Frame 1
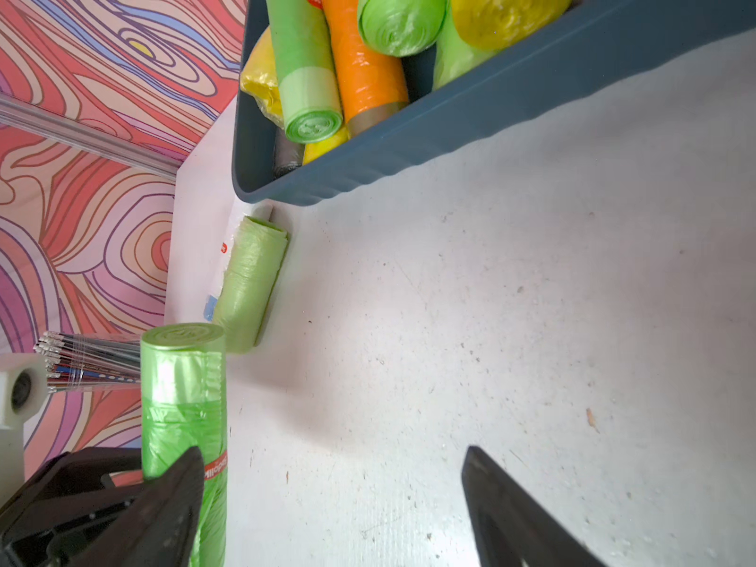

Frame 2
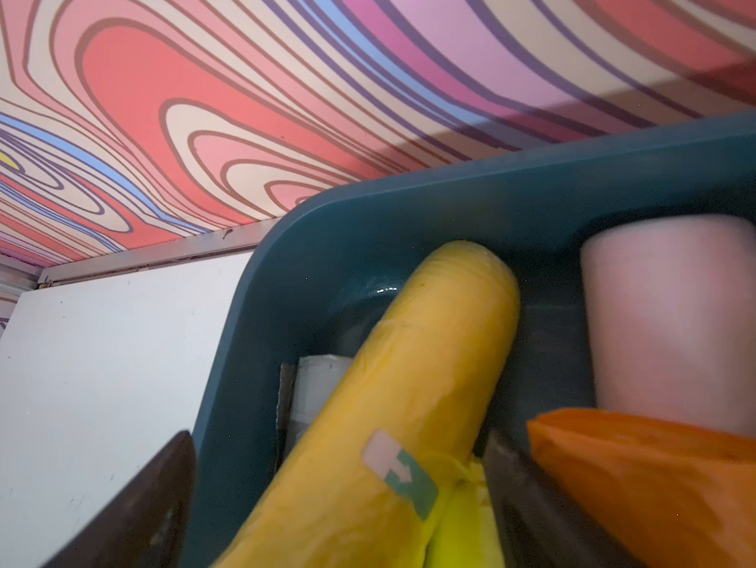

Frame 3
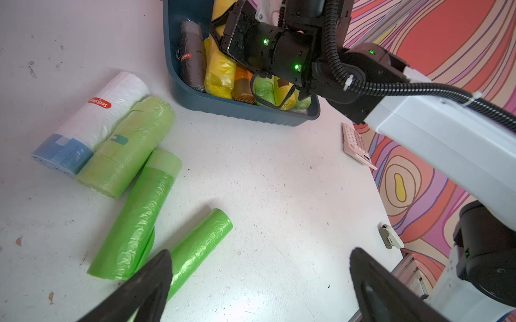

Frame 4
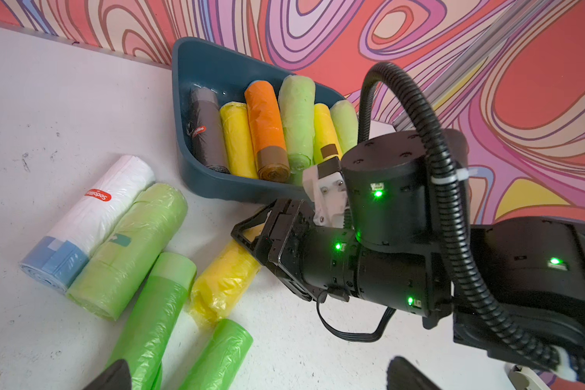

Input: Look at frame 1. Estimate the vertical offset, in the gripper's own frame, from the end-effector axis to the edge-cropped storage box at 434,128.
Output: Move 82mm up.
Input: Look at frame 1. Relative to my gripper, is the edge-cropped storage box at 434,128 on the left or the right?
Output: Should be right.
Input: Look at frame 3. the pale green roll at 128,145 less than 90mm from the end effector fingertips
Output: No
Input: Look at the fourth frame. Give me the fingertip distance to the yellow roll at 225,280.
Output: 174mm in a straight line.
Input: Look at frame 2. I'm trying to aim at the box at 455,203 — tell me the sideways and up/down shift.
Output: Translate 45mm right and 38mm up.
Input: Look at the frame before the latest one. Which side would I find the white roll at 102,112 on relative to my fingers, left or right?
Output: It's left for the white roll at 102,112.
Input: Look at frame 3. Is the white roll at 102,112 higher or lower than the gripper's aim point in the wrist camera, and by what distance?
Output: You need 34mm up.
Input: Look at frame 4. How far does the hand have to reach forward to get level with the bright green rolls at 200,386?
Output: Looks like 83mm.
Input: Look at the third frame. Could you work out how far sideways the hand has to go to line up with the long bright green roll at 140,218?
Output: Approximately 141mm left.
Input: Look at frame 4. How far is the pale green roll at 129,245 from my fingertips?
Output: About 192mm straight-line.
